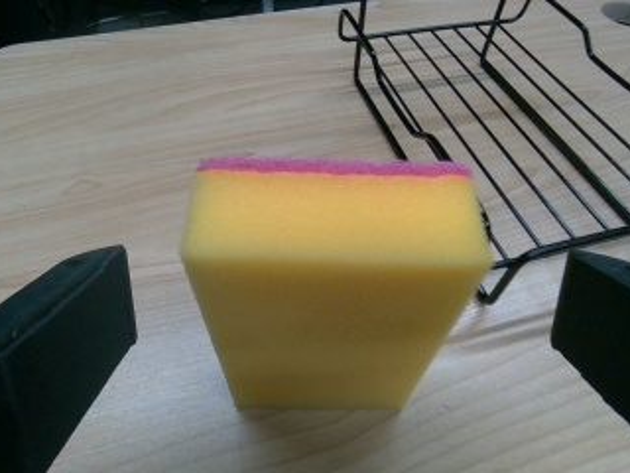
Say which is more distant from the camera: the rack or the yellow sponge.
the rack
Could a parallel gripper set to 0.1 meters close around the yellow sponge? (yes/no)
yes
